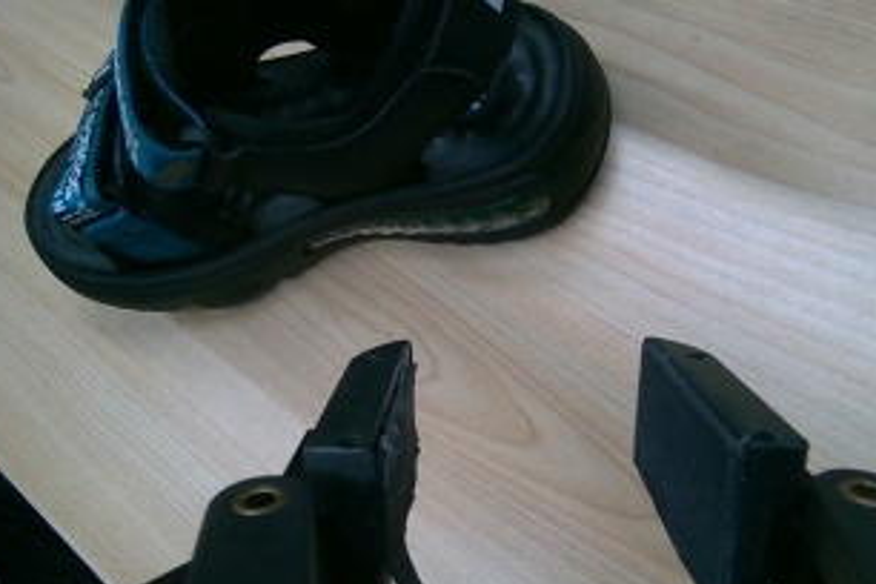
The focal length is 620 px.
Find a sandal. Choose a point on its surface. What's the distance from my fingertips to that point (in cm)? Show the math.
Where the fingertips would meet: at (526, 379), depth ≈ 11.2 cm
Sandal: at (416, 130), depth ≈ 15.0 cm
Forward = object depth − fingertip depth = 15.0 − 11.2 = 3.8 cm
Right of the fingertips ≈ -2.3 cm
Down from the fingertips ≈ -5.8 cm
Total distance = √(forward² + right² + down²) = √(3.8² + (-2.3)² + (-5.8)²) = 7.3 cm
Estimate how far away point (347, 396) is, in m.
0.085
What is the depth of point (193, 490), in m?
0.205
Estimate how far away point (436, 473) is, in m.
0.186
